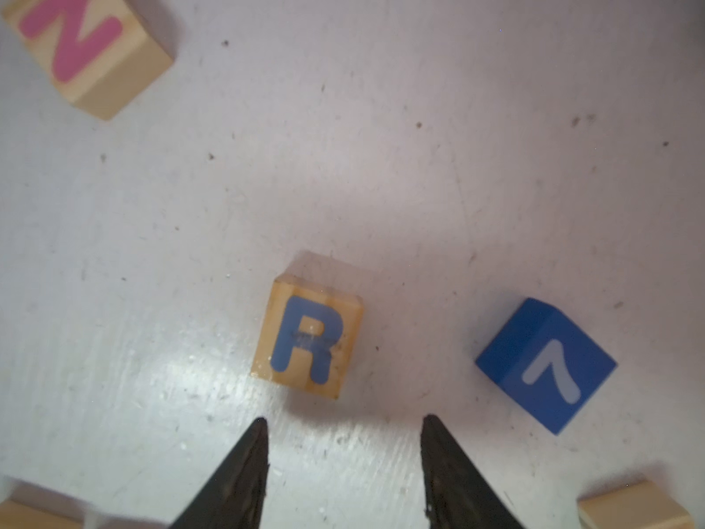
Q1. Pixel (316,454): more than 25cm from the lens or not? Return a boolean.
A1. False

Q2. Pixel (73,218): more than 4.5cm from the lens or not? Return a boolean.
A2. True

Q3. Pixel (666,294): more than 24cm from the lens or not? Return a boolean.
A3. False

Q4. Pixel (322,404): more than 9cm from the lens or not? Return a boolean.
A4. True

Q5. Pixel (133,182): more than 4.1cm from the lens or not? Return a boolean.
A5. True

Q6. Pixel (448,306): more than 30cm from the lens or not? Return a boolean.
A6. False

